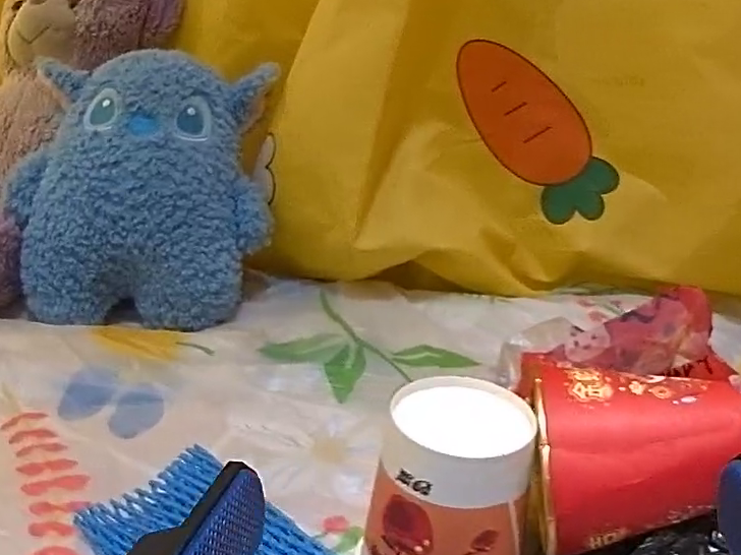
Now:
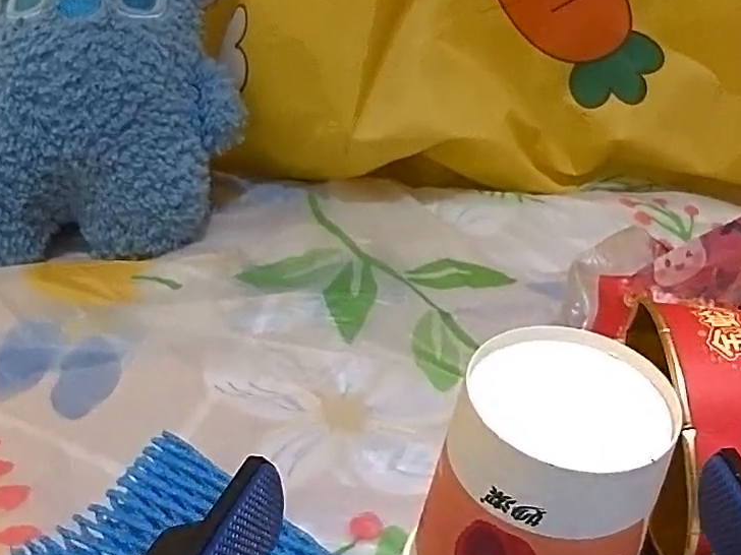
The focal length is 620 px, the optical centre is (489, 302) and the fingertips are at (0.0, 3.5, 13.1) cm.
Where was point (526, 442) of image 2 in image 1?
[422, 439]
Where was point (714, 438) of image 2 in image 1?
[568, 454]
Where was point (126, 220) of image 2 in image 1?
[174, 299]
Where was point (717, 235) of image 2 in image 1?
[618, 321]
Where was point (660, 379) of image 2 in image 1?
[527, 411]
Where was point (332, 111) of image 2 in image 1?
[339, 223]
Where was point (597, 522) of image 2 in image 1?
[471, 498]
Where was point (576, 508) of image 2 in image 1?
[454, 485]
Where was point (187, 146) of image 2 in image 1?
[225, 246]
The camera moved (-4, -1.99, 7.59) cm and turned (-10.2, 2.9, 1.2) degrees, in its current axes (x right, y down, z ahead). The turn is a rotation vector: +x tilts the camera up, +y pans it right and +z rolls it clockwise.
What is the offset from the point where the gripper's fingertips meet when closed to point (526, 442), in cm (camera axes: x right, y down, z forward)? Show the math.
Same point in image 1: (422, 439)
Lens distortion: small
Corrected for the turn = (422, 439) rotated by (10.2, -2.9, -1.2) degrees = (394, 329)
Shift in x = 394 - 526 = -132 px
Pixels from centre = 394 - 489 = -95 px
Depth = (focal length * move right - pixels from centre * move ahead) / shift = (620 * (-4) - (-95) * 7.59) / (-132) = (-2480 - (-721.05)) / (-132) = -1758.95 / (-132) = 13.3 cm
Right of the camera = (x - centre x) * depth / focal length = (526 - 489) * 13.3 / 620 = 0.8 cm
Down from the camera = (y - centre y) * depth / focal length = (442 - 302) * 13.3 / 620 = 3.0 cm
From the fingertips = (right, down, depth) - fingertips = (0.8, 3.0, 13.3) - (0.0, 3.5, 13.1) = (0.8, -0.5, 0.2) cm
Would closing now pinch that exact spot? yes
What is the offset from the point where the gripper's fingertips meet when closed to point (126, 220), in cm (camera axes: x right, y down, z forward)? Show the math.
Same point in image 1: (174, 299)
Lens distortion: too large to triangulate
Depth ~ 28.1 cm
Right of the camera ~ -18.9 cm
Down from the camera ~ -4.3 cm
From the fingertips = (right, down, depth) - fingertips = (-18.9, -4.3, 28.1) - (0.0, 3.5, 13.1) = (-18.9, -7.8, 15.0) cm
Would closing now pinch that exact spot? no
